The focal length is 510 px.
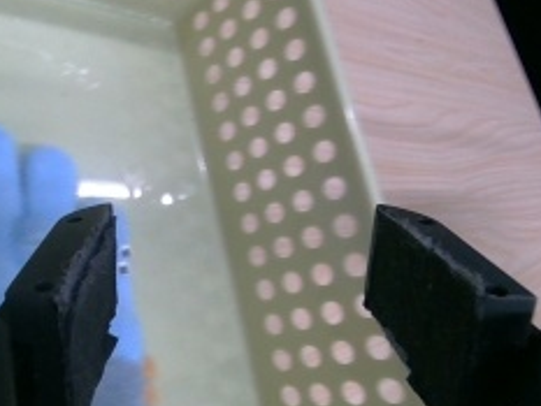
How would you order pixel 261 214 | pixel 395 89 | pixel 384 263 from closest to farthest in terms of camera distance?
pixel 384 263 → pixel 261 214 → pixel 395 89

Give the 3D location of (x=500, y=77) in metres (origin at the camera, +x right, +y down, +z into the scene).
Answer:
(0.246, -0.136, 0.587)

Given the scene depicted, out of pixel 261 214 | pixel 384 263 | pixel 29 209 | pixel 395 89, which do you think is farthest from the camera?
pixel 395 89

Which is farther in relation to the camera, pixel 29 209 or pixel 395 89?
pixel 395 89

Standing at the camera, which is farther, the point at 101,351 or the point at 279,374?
the point at 279,374

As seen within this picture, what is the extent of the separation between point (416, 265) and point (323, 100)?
123 millimetres

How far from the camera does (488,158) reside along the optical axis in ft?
1.622

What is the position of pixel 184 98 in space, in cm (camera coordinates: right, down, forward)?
(-4.4, -5.3, 25.3)

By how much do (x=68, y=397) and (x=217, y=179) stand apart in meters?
0.179

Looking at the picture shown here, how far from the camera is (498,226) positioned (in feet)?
1.507

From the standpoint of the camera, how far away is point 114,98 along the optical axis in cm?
22.4

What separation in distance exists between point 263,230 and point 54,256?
0.492 feet

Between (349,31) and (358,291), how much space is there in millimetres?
261

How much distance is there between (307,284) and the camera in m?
0.207

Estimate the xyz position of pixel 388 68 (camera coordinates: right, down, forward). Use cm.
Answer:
(9.2, -10.7, 41.9)

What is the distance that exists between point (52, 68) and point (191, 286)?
0.112 m

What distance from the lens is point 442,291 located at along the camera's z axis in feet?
0.274

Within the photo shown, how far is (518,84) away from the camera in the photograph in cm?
61.8

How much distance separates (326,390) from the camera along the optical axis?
7.90 inches

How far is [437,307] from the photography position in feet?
0.278

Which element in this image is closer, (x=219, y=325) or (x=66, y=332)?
(x=66, y=332)

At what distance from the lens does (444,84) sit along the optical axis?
18.98 inches

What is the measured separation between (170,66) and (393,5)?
0.283 m
